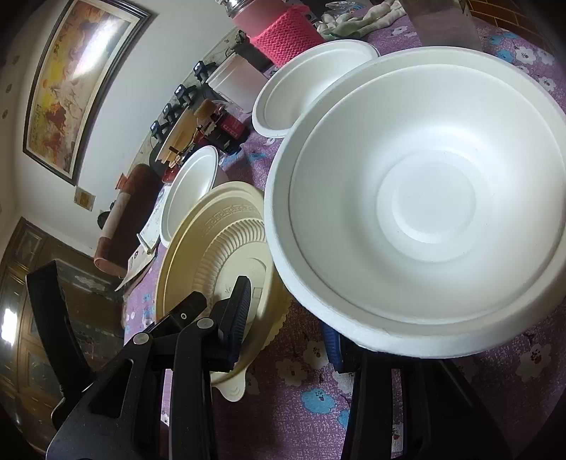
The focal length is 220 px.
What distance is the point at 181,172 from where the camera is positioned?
28.8cm

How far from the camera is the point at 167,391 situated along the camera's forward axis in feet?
0.64

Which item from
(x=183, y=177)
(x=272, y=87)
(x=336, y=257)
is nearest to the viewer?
(x=336, y=257)

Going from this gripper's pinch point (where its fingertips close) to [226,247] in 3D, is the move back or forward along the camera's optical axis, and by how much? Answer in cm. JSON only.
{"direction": "forward", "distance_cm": 5.9}

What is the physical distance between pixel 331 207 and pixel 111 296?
3.57 metres

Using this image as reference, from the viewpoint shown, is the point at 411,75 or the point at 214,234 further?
the point at 214,234

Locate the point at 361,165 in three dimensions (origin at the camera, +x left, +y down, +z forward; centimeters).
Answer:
(-5.3, -4.2, 12.8)

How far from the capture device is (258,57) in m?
1.00

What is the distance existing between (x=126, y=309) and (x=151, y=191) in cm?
144.3

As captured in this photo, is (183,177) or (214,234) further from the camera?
(183,177)

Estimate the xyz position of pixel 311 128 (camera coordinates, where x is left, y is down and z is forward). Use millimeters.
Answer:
(-20, -63, 122)

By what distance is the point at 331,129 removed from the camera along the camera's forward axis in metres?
0.12

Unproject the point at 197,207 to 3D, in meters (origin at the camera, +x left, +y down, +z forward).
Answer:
(0.069, -0.020, 0.177)

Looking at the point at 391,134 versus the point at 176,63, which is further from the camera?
the point at 176,63

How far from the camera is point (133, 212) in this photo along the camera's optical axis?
4.460 ft

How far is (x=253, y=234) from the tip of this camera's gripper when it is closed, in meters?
0.06

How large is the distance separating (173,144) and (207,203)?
0.31 m

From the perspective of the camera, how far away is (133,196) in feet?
4.63

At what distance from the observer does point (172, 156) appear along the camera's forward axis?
414 mm

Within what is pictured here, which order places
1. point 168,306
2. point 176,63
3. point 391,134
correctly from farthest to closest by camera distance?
point 176,63
point 168,306
point 391,134

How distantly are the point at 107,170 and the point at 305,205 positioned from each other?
233.9cm

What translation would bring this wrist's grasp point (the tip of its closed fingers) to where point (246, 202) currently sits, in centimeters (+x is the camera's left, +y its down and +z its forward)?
(2.4, -5.7, 2.5)

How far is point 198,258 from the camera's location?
19.2 cm

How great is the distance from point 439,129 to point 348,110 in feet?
0.20

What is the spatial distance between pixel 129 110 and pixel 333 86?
189.0 cm

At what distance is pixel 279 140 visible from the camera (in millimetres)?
235

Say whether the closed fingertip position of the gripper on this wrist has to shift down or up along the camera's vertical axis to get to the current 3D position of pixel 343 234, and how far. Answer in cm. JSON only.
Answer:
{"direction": "up", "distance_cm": 3.5}
